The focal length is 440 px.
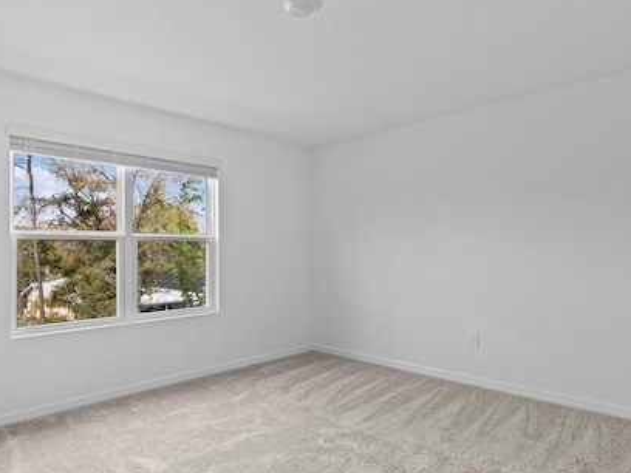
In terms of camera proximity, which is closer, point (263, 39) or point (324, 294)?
point (263, 39)

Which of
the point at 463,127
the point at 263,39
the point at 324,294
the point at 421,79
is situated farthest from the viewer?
the point at 324,294

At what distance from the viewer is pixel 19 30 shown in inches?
92.8

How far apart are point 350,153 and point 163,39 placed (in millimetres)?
2752

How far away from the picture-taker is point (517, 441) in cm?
286

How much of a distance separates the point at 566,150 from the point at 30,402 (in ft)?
14.4

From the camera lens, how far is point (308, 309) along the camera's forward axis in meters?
5.21

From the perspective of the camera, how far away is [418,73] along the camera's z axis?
3.29m

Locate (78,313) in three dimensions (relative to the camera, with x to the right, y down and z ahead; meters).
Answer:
(-1.87, 0.60, 3.27)

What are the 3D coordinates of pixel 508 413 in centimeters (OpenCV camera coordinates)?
(137, 129, 334)

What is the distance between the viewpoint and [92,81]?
10.1 ft

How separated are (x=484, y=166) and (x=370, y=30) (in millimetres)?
1935

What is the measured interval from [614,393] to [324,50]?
10.3ft

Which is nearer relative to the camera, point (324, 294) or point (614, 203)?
point (614, 203)

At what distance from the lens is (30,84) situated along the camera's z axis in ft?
9.91

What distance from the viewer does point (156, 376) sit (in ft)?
12.0

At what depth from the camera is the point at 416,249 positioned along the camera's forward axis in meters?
4.46

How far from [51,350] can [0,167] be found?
1.34m

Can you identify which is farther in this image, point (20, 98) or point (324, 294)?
point (324, 294)

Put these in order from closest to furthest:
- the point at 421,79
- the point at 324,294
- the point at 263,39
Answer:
1. the point at 263,39
2. the point at 421,79
3. the point at 324,294

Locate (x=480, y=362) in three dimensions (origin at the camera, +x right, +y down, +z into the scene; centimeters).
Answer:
(141, 111, 401)

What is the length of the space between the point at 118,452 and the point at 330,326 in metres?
2.96

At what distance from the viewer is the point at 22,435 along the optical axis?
259cm
